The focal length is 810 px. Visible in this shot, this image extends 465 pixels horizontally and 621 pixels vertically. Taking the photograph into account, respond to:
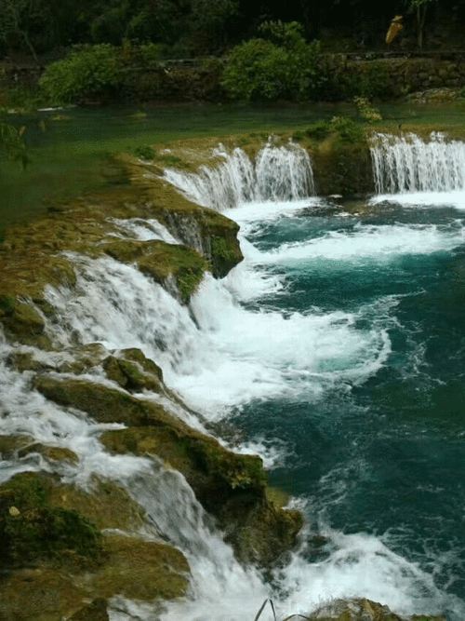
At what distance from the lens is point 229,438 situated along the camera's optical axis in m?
8.38

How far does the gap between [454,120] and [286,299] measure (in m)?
11.9

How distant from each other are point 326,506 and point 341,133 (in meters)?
13.1

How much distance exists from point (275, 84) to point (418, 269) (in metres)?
16.0

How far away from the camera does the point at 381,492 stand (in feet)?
24.8

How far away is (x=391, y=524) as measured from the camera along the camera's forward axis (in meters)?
7.10

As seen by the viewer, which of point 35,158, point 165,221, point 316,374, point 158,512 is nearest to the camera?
point 158,512

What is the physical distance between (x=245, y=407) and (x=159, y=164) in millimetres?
8365

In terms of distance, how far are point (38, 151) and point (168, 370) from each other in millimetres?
9926

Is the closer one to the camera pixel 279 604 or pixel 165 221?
pixel 279 604

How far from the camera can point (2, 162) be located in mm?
16094

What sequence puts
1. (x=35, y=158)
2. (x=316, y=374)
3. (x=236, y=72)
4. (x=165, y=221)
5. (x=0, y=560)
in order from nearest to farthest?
(x=0, y=560) < (x=316, y=374) < (x=165, y=221) < (x=35, y=158) < (x=236, y=72)

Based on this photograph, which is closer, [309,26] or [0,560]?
[0,560]

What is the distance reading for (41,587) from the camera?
16.3 ft

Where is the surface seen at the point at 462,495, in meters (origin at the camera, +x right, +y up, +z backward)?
(2.12, -1.71, -7.46)

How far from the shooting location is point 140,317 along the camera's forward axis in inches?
388

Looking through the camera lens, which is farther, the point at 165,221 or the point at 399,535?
the point at 165,221

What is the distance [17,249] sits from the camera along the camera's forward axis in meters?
10.3

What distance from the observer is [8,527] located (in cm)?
532

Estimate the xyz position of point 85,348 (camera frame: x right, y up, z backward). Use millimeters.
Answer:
(-1487, -385, -8156)

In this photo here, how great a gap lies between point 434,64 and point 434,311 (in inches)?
735

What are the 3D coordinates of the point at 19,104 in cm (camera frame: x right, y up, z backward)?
(-120, 116, -455)

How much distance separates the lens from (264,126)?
2209cm
